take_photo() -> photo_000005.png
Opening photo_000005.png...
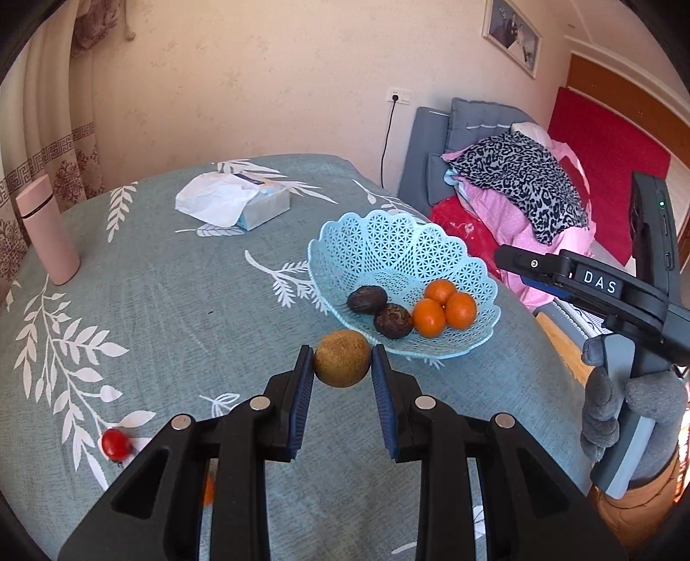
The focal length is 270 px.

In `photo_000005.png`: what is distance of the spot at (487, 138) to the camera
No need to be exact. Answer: Around 132 cm
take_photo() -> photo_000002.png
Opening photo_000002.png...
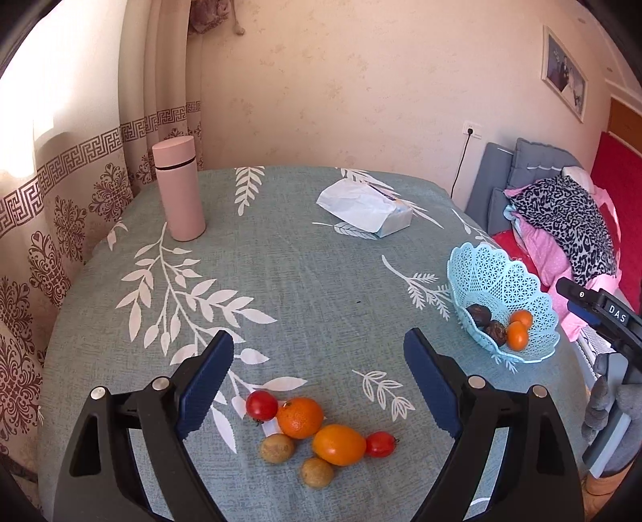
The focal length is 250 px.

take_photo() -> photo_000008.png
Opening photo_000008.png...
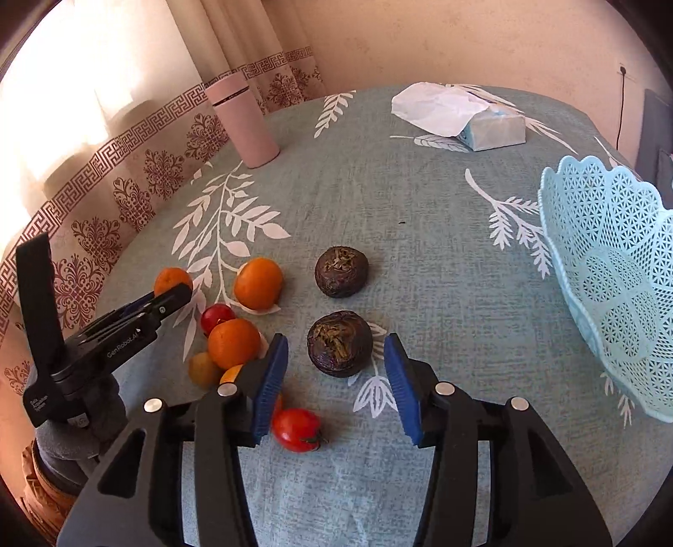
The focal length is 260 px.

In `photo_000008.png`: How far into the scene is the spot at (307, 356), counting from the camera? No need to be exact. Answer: Around 17 cm
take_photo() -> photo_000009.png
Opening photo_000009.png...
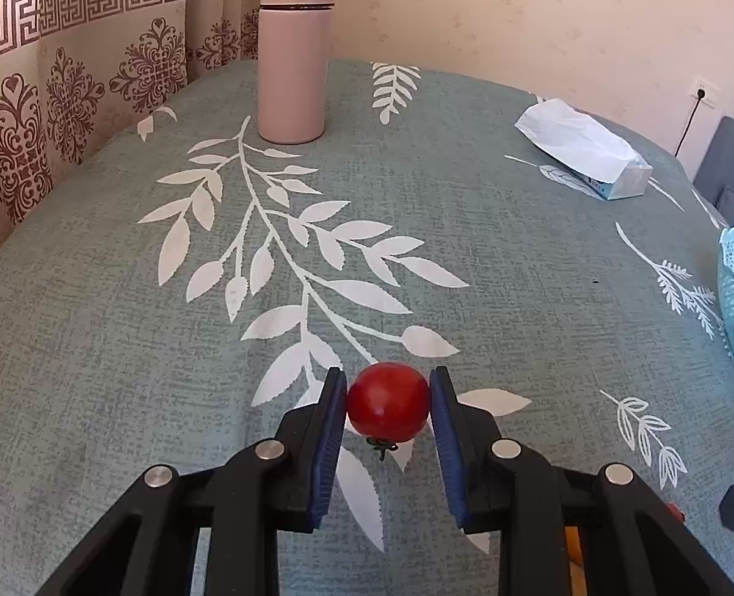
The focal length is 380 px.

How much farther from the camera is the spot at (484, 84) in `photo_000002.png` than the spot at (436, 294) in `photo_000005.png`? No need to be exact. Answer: 67 cm
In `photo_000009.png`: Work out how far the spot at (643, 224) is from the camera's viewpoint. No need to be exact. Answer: Around 30 cm
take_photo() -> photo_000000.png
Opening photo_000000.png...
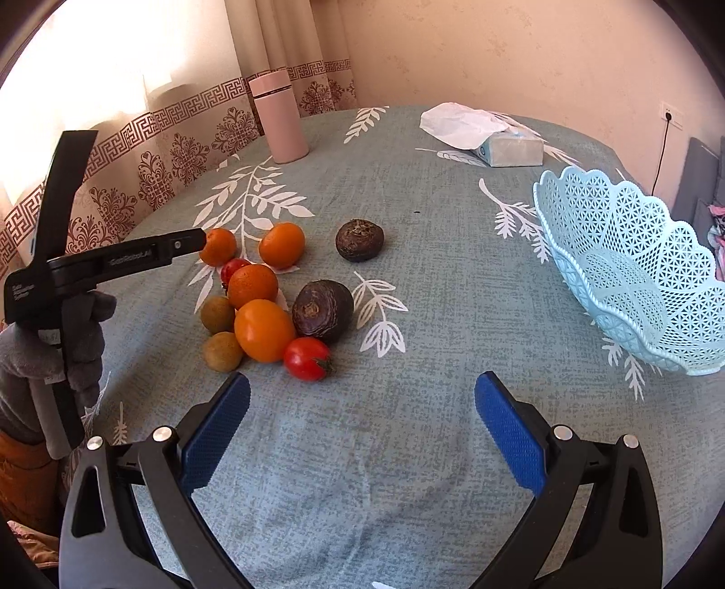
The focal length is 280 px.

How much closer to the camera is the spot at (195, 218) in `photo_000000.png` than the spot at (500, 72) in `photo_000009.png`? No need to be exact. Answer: 66 cm
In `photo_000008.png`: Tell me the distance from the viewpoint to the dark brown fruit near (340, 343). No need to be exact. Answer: Around 14 cm
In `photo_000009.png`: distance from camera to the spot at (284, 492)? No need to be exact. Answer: Around 7 cm
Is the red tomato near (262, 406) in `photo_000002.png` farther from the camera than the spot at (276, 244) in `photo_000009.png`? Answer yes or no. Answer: No
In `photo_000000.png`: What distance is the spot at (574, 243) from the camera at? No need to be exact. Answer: Around 19 cm
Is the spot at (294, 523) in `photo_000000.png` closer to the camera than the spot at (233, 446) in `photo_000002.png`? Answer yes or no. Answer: Yes
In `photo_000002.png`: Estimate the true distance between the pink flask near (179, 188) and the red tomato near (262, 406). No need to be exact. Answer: Around 30 cm
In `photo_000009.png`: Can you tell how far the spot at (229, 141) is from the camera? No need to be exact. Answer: Around 30 cm
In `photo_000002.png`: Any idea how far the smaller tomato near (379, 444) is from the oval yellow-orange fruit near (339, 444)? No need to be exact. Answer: Around 4 cm
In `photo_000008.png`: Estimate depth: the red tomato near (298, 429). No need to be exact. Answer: Around 12 cm
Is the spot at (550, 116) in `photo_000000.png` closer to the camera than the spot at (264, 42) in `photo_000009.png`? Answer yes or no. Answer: No
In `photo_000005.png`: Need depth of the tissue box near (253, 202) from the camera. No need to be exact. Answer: Around 34 cm
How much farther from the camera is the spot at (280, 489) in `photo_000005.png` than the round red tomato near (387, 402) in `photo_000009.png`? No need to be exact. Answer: 3 cm
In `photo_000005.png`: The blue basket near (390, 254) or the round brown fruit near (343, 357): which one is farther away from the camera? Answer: The blue basket
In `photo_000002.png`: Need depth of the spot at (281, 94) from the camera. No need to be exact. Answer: Around 93 cm
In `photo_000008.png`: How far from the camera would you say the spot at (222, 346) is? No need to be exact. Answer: Around 15 cm
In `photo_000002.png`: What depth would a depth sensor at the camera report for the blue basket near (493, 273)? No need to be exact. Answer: Around 34 cm
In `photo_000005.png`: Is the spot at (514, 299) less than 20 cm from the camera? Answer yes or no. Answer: No
